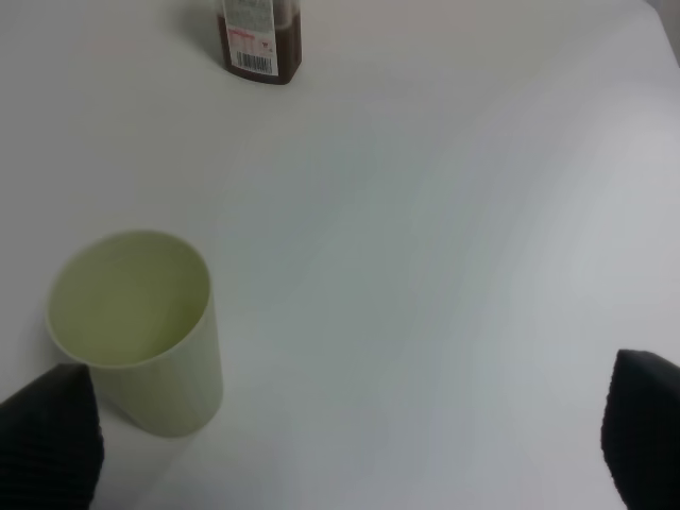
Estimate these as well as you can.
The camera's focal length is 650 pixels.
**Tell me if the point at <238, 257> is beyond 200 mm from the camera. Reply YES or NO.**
YES

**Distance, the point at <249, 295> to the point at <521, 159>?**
~239 mm

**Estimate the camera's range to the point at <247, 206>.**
I'd say 468 mm.

